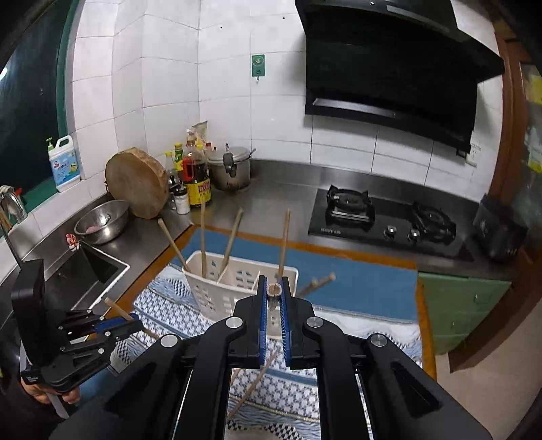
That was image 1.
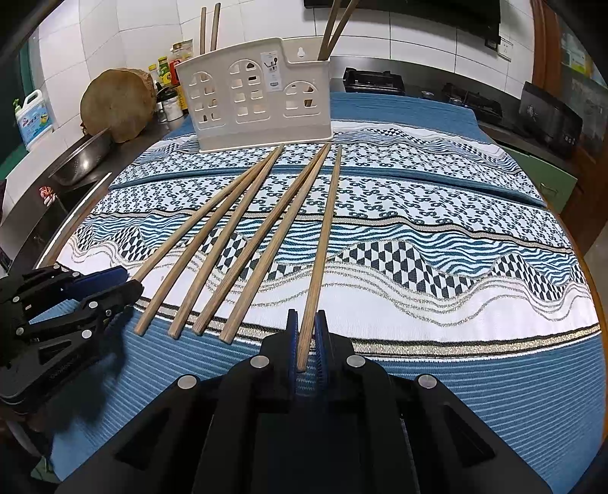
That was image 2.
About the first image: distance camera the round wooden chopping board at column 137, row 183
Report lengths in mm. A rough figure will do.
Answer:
Roughly 703 mm.
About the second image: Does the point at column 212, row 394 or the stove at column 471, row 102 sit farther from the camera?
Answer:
Looks like the stove at column 471, row 102.
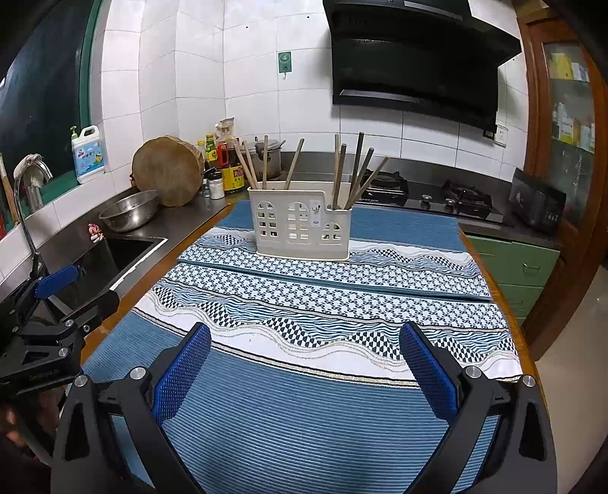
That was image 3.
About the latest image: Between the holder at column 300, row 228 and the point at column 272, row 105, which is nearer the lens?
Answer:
The holder at column 300, row 228, by the look of it.
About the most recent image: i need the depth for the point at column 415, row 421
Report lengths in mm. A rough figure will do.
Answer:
Roughly 196 mm.
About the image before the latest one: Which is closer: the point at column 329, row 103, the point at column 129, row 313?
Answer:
I'd say the point at column 129, row 313.
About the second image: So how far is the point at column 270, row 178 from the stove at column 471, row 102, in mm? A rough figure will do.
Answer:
892 mm or so.
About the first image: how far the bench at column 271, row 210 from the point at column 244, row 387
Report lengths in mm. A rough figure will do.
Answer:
Best guess: 676 mm.
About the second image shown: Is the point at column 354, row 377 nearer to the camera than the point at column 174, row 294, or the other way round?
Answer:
Pretty sure it's the point at column 354, row 377.
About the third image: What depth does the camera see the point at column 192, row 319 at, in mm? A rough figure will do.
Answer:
342 mm or so.
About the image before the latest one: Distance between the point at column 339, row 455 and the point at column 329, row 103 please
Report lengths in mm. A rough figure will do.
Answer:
Approximately 321 mm.
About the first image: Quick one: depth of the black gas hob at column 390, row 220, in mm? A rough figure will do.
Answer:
It's 801 mm away.
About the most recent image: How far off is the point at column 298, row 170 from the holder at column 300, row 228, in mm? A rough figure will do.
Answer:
My estimate is 901 mm.
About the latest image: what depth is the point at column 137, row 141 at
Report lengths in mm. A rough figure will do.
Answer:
826 mm, roughly.
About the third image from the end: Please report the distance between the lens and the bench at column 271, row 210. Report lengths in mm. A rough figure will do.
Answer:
860 mm from the camera.
